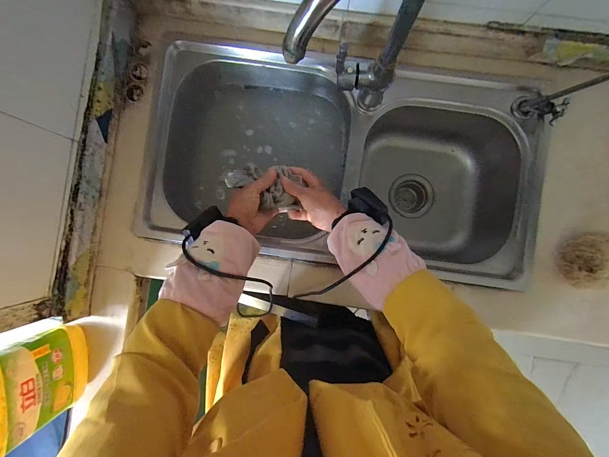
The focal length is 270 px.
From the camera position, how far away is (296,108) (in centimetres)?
63.0

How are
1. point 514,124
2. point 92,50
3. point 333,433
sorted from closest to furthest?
point 333,433 → point 92,50 → point 514,124

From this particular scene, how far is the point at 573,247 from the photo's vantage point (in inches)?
19.46

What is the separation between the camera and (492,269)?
52.8cm

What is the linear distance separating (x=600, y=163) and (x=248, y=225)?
0.69m

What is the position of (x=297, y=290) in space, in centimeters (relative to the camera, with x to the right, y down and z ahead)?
(-1.3, 12.3, 54.1)

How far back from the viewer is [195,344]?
31.8 centimetres

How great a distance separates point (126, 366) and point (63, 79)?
0.47m

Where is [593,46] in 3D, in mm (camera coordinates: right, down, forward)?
(519, -327, 490)

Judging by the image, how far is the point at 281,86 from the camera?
2.053 feet

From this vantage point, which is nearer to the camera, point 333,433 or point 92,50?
point 333,433

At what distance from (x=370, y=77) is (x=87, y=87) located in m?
0.49

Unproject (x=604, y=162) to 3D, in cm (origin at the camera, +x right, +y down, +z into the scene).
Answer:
(58.8, -13.0, 53.5)

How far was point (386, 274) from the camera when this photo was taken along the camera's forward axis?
349mm

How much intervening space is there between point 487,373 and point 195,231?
1.231 feet

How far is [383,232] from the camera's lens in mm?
380

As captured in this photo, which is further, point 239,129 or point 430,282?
point 239,129

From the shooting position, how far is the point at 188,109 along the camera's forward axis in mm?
596

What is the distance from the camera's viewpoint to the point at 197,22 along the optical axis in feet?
1.74

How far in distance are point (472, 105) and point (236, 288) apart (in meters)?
0.59

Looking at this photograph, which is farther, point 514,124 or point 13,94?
point 514,124

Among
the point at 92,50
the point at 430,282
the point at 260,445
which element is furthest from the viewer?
the point at 92,50

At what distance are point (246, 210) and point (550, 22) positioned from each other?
23.71 inches
